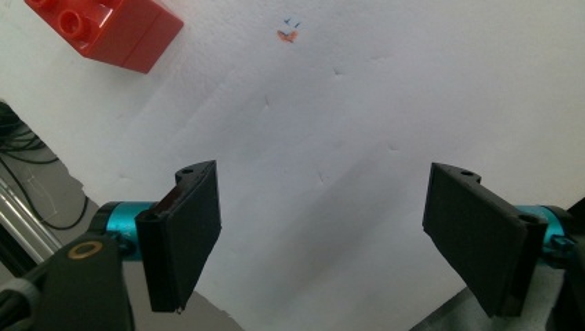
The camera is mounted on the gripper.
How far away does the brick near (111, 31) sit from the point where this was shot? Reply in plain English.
It's roughly 10.9 centimeters from the lens.
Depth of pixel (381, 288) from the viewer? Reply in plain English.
I'd say 14.2 centimeters.
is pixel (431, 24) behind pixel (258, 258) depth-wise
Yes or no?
no
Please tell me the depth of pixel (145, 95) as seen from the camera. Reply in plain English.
It's about 14.7 centimeters away.
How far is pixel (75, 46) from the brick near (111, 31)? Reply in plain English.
Roughly 1.3 centimeters.
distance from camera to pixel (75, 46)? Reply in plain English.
That's 10.7 centimeters.
